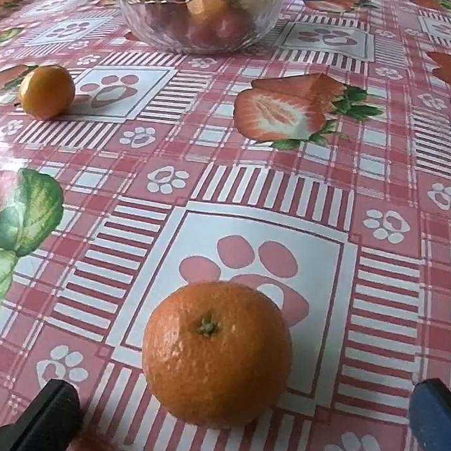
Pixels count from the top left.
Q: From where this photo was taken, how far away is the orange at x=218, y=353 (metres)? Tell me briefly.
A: The orange at x=218, y=353 is at a depth of 0.089 metres.
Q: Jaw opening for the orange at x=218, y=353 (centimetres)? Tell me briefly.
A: The estimated width of the orange at x=218, y=353 is 3.8 centimetres.
